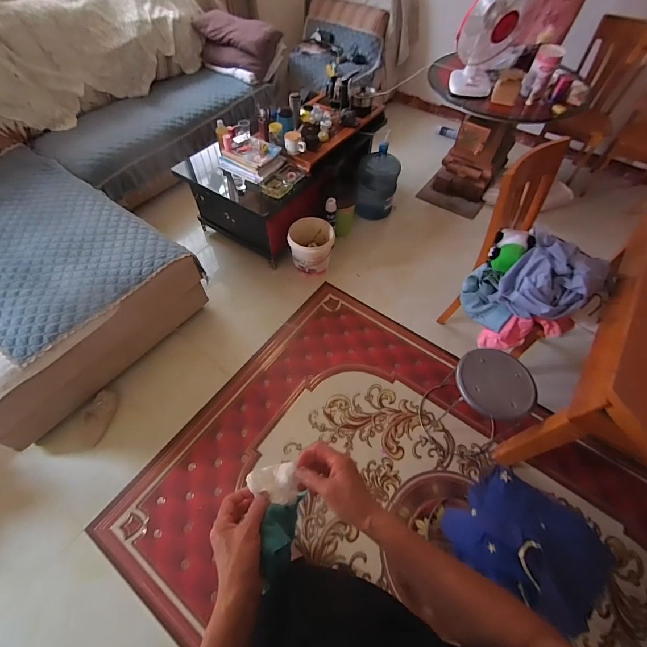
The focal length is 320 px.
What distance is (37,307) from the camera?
128.2cm

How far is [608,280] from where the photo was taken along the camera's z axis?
3.992 feet

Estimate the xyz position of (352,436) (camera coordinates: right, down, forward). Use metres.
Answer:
(0.130, 0.514, 1.444)

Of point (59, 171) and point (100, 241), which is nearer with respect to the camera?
point (100, 241)

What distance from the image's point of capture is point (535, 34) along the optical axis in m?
1.797

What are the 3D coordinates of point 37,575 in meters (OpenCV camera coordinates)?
(-1.092, 0.961, 1.218)

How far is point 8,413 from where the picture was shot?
1169 millimetres

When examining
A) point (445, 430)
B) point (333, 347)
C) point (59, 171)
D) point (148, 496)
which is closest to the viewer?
point (148, 496)

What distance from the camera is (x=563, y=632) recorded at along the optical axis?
0.722 meters

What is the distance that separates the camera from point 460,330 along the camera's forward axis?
169.5cm

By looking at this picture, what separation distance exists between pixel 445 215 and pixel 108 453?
2.447 meters

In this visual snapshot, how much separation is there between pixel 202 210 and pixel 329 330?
110.8 cm

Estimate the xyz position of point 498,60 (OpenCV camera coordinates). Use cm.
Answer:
(100.4, -150.5, 182.4)

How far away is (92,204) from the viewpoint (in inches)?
66.23

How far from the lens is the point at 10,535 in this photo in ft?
3.975

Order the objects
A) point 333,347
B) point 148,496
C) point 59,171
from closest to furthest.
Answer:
1. point 148,496
2. point 333,347
3. point 59,171

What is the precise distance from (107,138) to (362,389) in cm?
226.8

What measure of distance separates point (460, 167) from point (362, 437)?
6.442ft

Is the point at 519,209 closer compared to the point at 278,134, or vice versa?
the point at 519,209

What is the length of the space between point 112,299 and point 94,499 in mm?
871

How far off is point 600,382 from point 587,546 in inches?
17.09

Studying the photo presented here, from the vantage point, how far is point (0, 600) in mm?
1137
